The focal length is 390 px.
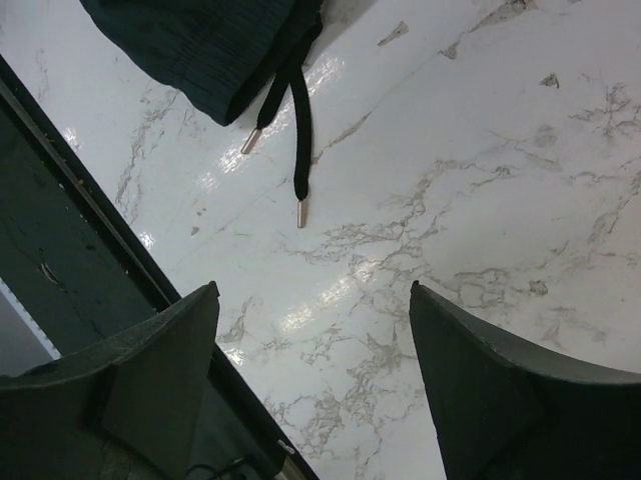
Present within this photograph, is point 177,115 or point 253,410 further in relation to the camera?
point 253,410

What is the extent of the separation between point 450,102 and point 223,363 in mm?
264

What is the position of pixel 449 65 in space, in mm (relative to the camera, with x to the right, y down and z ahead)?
(81, -108, 240)

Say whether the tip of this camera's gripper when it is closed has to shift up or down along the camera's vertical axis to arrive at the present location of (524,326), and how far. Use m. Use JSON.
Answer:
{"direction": "down", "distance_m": 0.037}

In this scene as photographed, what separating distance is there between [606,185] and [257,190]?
0.736ft

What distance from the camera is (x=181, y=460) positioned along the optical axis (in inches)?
4.31

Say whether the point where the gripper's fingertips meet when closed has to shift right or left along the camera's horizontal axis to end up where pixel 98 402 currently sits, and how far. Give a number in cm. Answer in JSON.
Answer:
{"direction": "left", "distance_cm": 3.7}

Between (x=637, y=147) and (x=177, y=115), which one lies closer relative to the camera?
(x=637, y=147)

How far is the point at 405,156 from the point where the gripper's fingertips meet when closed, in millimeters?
145

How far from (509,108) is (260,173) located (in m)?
0.168

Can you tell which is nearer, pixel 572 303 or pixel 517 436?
pixel 517 436

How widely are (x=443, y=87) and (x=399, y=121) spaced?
0.109 ft

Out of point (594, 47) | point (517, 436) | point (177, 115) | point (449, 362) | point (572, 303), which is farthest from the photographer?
point (177, 115)

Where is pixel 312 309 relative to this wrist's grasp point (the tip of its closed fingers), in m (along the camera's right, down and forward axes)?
(-0.002, 0.031, 0.147)

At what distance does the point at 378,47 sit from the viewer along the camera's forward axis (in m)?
0.247

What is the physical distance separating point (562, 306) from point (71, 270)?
385 millimetres

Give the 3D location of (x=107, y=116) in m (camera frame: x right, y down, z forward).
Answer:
(-0.165, -0.097, 0.303)

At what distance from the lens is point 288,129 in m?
0.272

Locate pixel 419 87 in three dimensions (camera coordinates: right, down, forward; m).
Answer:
(0.064, -0.097, 0.247)

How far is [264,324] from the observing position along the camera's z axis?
0.308 meters

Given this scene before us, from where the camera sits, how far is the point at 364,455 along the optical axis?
31.2cm

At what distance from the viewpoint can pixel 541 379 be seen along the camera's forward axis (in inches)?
2.49

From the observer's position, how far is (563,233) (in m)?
0.244

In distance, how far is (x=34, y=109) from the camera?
32.1 cm

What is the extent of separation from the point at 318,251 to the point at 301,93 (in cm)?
11.0

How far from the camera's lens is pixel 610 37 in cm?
21.8

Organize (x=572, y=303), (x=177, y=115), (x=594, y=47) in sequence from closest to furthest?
(x=594, y=47)
(x=572, y=303)
(x=177, y=115)
